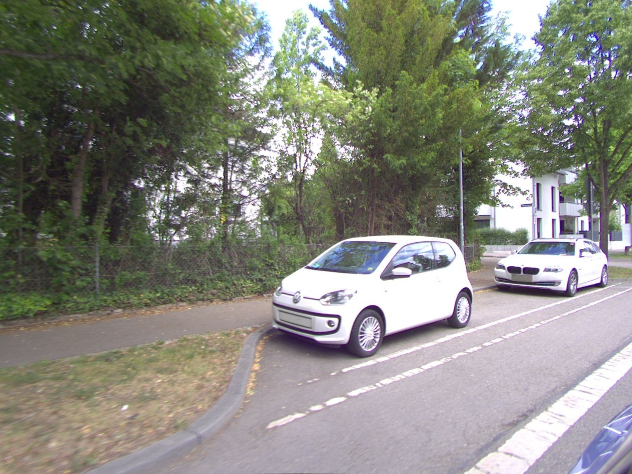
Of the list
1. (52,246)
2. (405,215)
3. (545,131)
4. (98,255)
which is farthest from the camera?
(545,131)

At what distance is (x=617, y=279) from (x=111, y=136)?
15646 millimetres

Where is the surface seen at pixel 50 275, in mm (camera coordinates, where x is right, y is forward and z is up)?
(-4250, 6123, -589)

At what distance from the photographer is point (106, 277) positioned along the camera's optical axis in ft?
22.4

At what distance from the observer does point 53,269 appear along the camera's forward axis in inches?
242

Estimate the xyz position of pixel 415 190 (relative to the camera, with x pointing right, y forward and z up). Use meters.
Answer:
(3.06, 12.26, 1.39)

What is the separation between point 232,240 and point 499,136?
1528cm

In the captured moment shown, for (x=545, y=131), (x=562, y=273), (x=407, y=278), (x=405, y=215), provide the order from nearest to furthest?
1. (x=407, y=278)
2. (x=562, y=273)
3. (x=405, y=215)
4. (x=545, y=131)

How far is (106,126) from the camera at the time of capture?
624 cm

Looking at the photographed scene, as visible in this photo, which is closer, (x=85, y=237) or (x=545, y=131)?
(x=85, y=237)

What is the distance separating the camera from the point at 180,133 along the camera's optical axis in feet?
17.9

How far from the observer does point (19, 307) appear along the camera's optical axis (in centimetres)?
563

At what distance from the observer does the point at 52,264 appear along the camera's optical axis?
19.8 feet

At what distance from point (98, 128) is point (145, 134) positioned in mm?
1130

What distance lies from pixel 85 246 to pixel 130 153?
1787 millimetres

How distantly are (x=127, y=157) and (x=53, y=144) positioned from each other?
4.10ft

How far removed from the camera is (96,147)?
7.30 m

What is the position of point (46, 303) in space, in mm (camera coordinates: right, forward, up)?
(-4174, 5915, -986)

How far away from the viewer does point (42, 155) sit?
23.0 feet

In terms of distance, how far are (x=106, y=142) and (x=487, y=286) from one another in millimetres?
10036

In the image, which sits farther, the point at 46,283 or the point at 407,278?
the point at 46,283

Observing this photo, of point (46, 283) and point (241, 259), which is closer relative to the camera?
point (46, 283)

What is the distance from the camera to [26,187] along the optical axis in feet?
24.2
